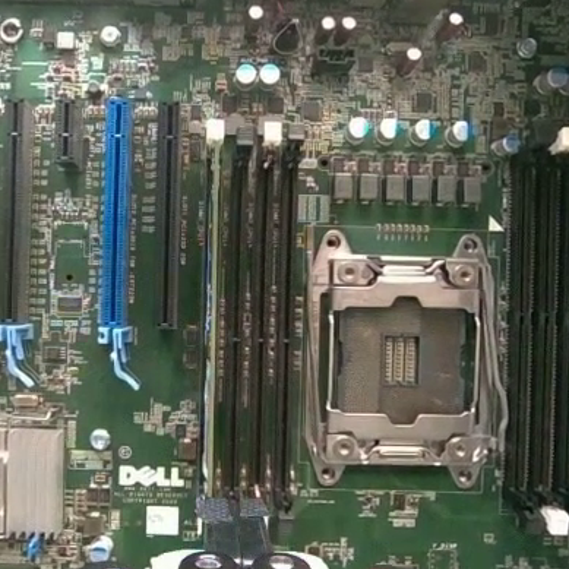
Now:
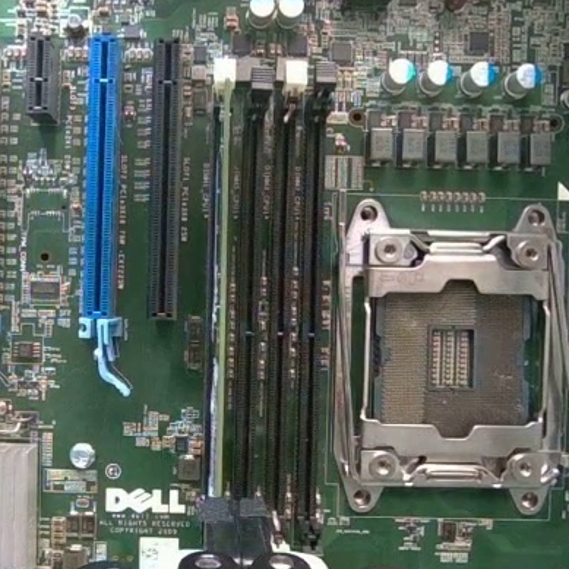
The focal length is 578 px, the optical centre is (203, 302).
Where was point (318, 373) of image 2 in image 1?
[291, 372]
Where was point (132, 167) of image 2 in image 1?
[140, 204]
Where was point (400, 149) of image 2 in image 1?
[358, 190]
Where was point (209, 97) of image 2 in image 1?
[203, 147]
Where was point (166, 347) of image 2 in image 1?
[168, 350]
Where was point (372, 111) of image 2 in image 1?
[336, 158]
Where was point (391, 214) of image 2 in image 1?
[352, 242]
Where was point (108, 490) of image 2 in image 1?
[121, 467]
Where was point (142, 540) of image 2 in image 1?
[149, 508]
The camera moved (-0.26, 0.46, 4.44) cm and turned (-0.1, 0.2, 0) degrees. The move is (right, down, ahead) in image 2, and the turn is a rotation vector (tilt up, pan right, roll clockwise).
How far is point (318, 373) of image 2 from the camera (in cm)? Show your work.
In image 1: (291, 372)
Lens distortion: small
Corrected for the turn = (291, 372) rotated by (0.1, -0.2, 0) degrees = (289, 371)
Disparity in x = 289 − 318 = -29 px
Pixels from centre = 289 − 203 = 86 px
Depth = (focal length × move right − pixels from centre × move ahead) ÷ disparity = (578 × (-0.26) − 86 × 4.44) ÷ (-29) = (-150.28 − 381.84) ÷ (-29) = -532.12 ÷ (-29) = 18.3 cm
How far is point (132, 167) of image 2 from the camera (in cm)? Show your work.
In image 1: (140, 204)
Lens distortion: small
Corrected for the turn = (140, 204) rotated by (0.1, -0.2, 0) degrees = (138, 203)
Disparity in y = 203 − 167 = 36 px
Pixels from centre = 203 − 302 = -99 px
Depth = (focal length × move down − pixels from centre × move ahead) ÷ disparity = (578 × 0.46 − (-99) × 4.44) ÷ 36 = (265.88 − (-439.56)) ÷ 36 = 705.44 ÷ 36 = 19.6 cm
